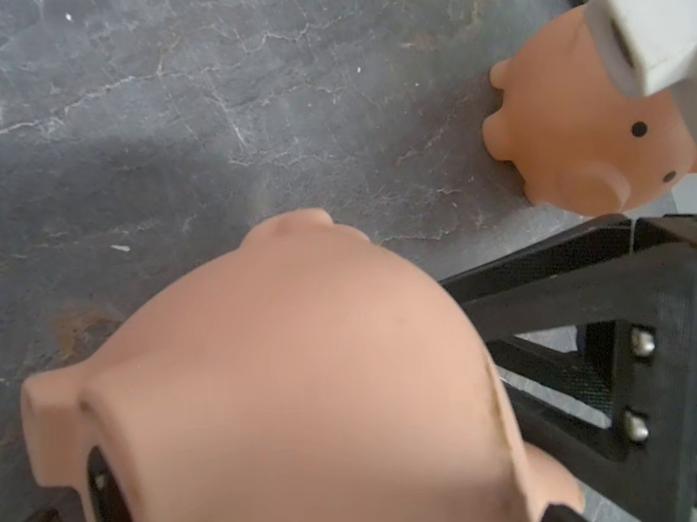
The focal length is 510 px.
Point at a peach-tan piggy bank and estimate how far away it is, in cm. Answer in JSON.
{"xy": [602, 149], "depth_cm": 26.1}
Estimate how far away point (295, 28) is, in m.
0.23
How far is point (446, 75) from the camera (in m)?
0.30
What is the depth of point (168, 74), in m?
0.18
